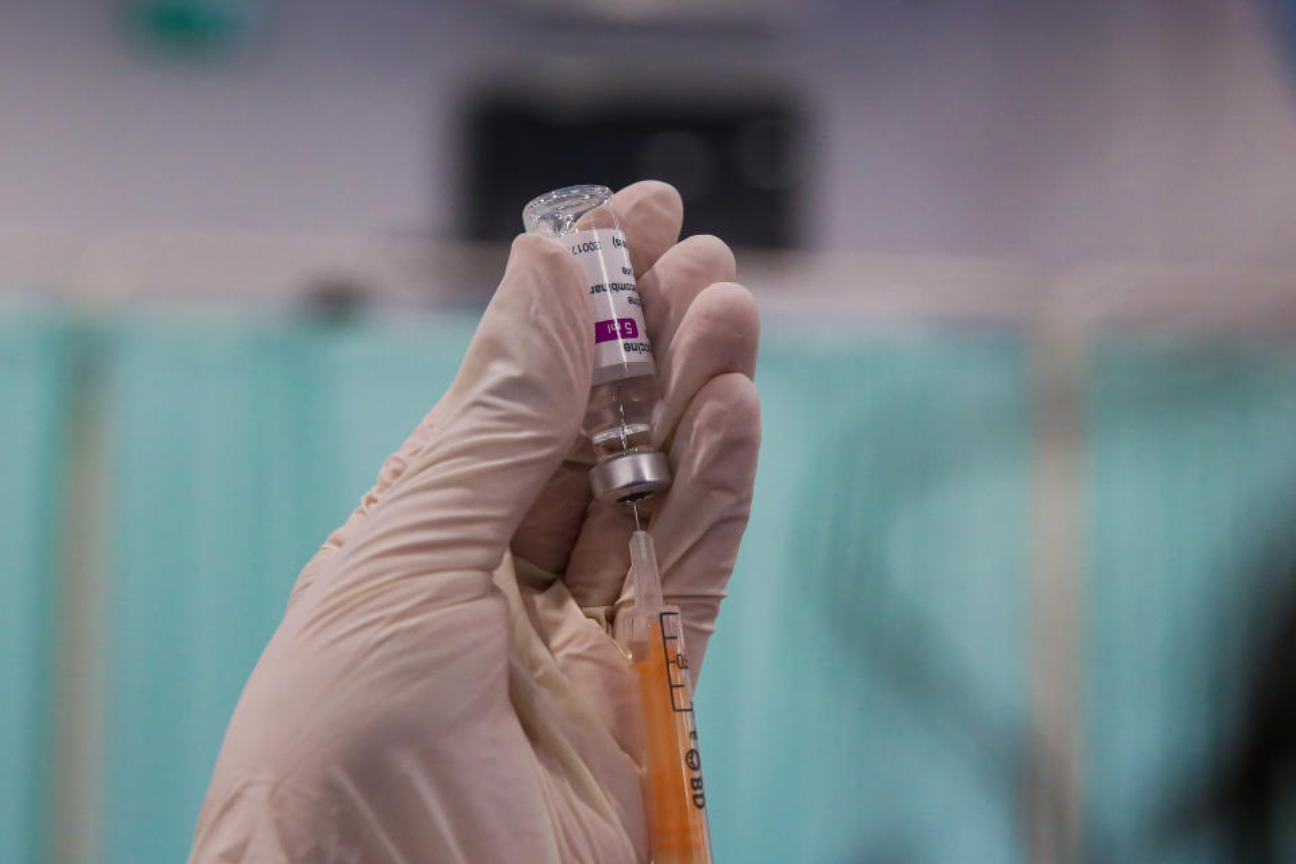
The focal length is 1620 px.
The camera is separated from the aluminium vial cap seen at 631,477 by 29.9 cm.
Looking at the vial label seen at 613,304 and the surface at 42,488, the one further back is the surface at 42,488.
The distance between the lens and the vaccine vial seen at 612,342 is 30.3 cm.
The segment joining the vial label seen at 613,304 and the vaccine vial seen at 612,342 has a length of 0.7 cm.
